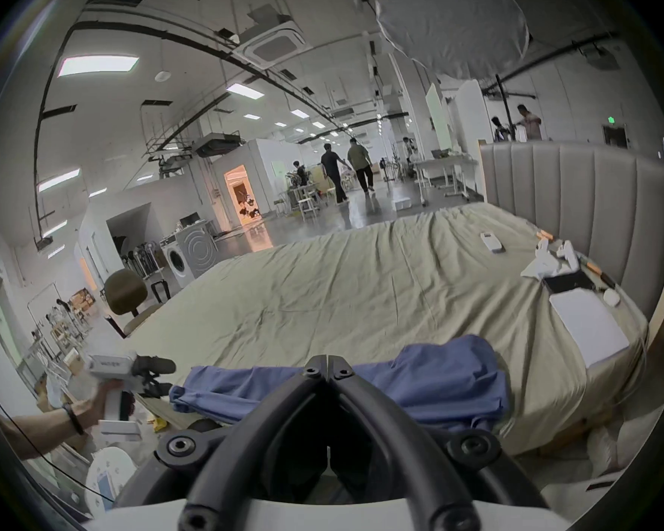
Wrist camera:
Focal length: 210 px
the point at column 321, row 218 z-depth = 462 cm
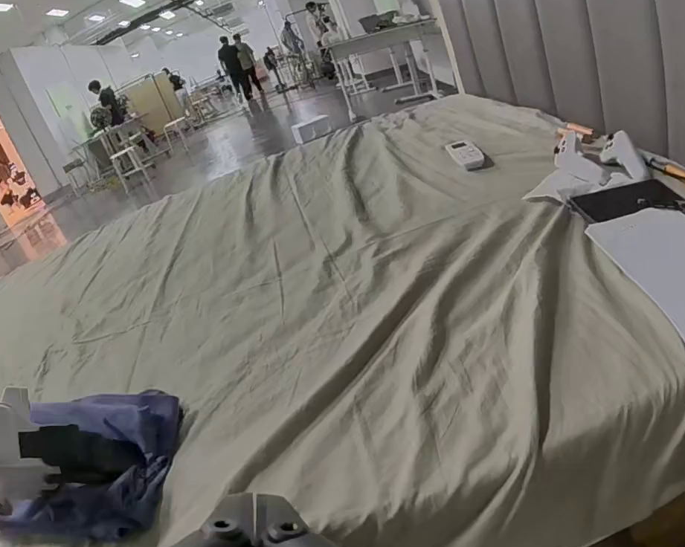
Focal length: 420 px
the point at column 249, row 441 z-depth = 34 cm
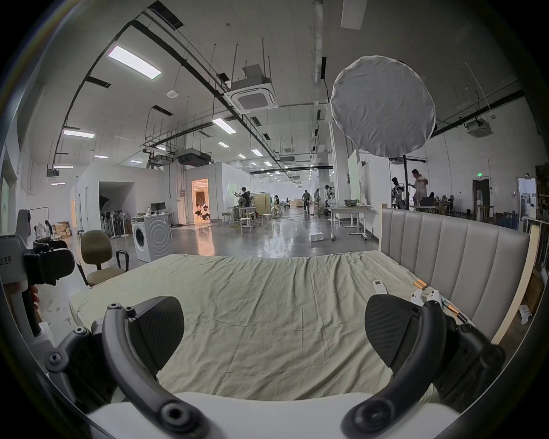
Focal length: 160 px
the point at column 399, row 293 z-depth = 56 cm
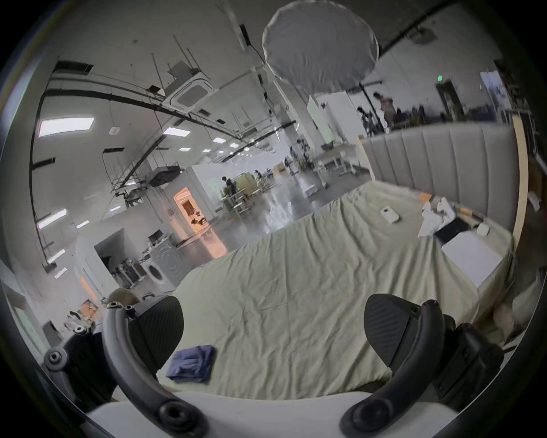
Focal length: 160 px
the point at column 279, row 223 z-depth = 298 cm
